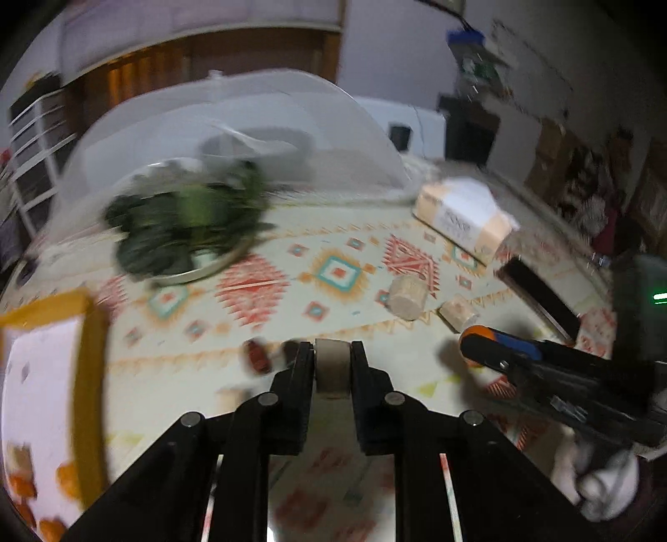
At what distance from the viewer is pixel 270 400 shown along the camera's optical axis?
0.256 feet

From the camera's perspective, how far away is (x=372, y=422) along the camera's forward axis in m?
0.071

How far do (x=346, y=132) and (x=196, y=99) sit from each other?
26.7cm

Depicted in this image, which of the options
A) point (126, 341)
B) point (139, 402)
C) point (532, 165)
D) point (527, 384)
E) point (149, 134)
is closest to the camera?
point (527, 384)

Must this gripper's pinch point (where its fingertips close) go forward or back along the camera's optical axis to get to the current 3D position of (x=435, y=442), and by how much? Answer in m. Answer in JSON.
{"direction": "back", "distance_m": 0.074}

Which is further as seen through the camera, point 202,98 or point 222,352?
point 202,98

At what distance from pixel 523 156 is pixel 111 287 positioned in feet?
9.029

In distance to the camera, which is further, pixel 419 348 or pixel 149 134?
pixel 149 134

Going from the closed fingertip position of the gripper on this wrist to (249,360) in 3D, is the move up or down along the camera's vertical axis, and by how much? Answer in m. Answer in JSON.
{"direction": "down", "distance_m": 0.023}

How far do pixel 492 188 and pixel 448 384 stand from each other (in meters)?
0.605

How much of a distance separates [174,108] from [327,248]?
37.1cm

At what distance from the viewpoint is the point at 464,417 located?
2.62 inches

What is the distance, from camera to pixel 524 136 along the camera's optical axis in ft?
4.885

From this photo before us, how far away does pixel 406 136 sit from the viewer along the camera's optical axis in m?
0.505

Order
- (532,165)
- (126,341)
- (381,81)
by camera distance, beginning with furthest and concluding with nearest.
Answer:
(532,165)
(381,81)
(126,341)

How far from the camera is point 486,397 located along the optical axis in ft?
0.605

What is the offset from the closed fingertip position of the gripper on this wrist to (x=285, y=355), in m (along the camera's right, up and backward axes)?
(-0.036, -0.023, -0.066)

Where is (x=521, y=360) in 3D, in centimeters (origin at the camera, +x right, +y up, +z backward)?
(11.5, -4.7, -11.8)

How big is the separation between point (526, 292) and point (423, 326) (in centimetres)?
17.8

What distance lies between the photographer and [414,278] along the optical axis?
0.769 feet

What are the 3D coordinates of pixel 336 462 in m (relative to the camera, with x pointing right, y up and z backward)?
(0.004, -0.125, -0.146)

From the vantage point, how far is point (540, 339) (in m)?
0.232

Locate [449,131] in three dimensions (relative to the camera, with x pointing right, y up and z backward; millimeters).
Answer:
(690, 886, -1192)

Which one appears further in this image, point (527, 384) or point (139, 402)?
point (139, 402)

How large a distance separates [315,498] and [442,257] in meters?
0.302

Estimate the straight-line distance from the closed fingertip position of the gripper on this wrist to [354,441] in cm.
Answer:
8.5

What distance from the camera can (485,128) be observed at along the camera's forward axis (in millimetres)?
1122
